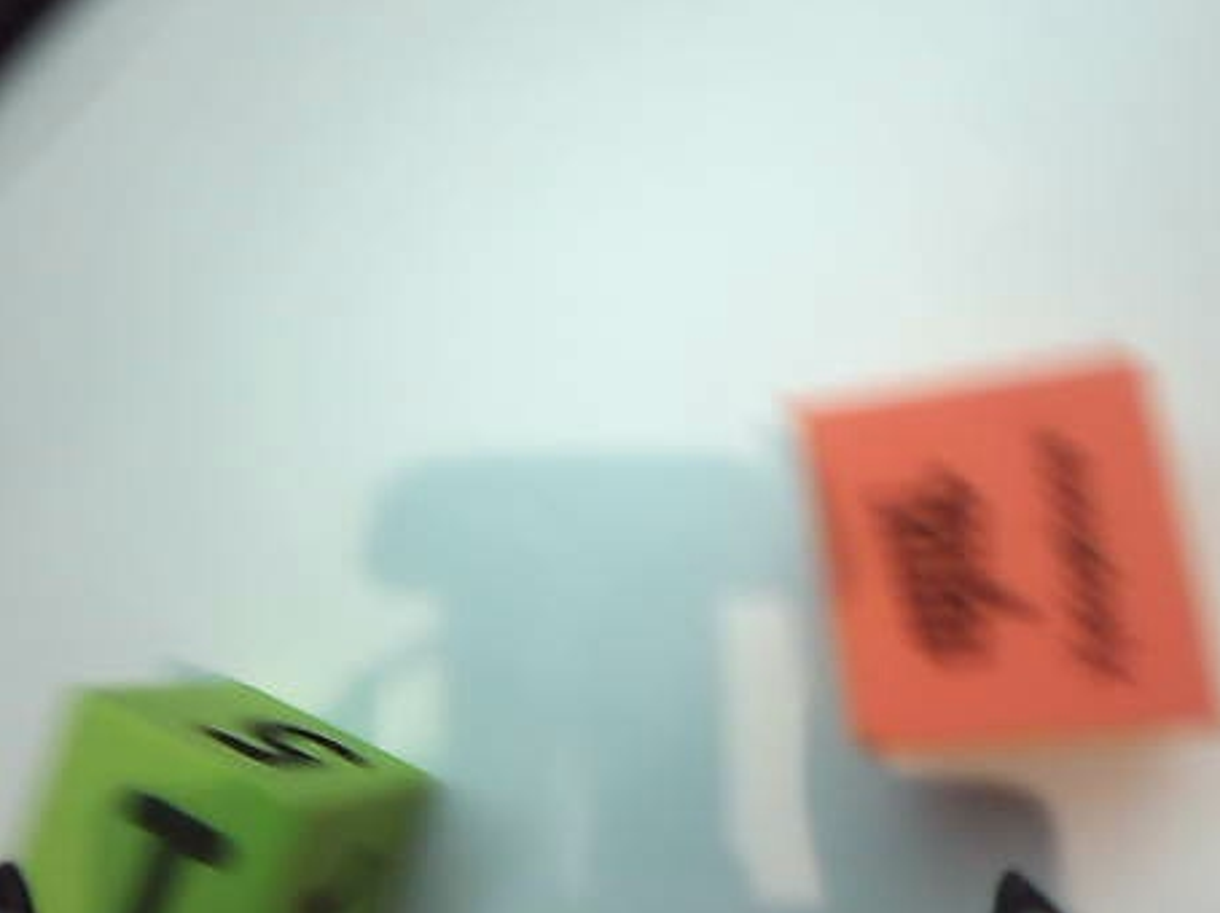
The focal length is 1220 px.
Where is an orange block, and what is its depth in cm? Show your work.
Pixel: (1003, 559)
Edge pixels: (981, 378), (1041, 747)
Size in the image = √((1041 − 981)² + (747 − 378)²) = 374 px
True size ≈ 5.2 cm
Depth = focal length × true size ÷ size in the image = 1220 × 5.2 ÷ 374 = 17.0 cm
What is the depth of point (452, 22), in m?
0.268
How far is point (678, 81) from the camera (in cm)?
25.2
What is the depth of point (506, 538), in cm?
24.9
